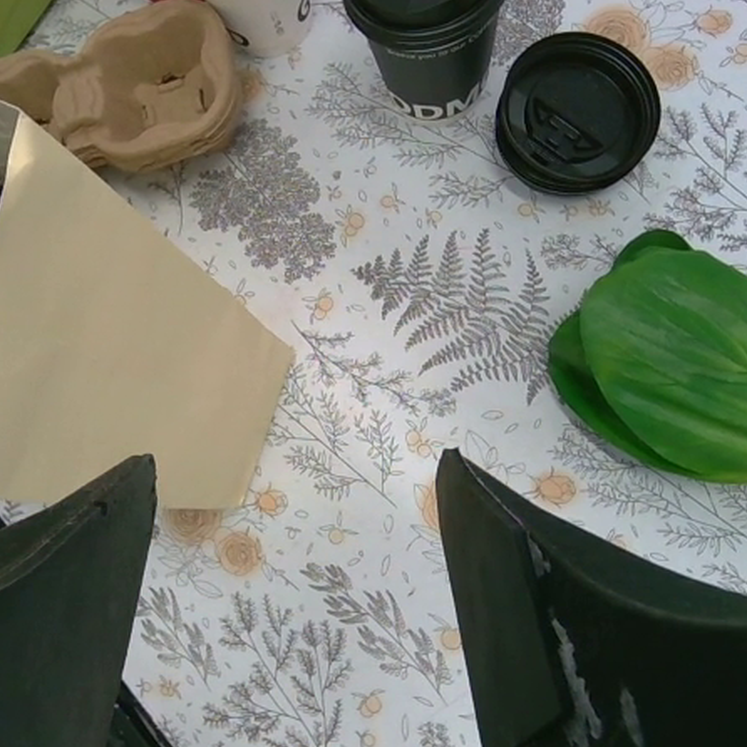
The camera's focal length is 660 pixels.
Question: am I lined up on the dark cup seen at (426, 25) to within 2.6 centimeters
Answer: nope

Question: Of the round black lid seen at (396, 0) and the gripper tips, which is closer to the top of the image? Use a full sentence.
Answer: The round black lid seen at (396, 0) is nearer the top of the image than the gripper tips.

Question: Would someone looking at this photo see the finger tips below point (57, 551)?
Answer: Nope.

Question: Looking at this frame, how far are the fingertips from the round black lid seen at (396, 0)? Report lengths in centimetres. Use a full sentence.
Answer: The round black lid seen at (396, 0) is located 28.4 centimeters from the end effector's fingertips.

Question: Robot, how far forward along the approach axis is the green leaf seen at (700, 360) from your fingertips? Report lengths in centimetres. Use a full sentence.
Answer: Looking down the gripper's axis, the fingertips are behind the green leaf seen at (700, 360) by 12.9 centimeters.

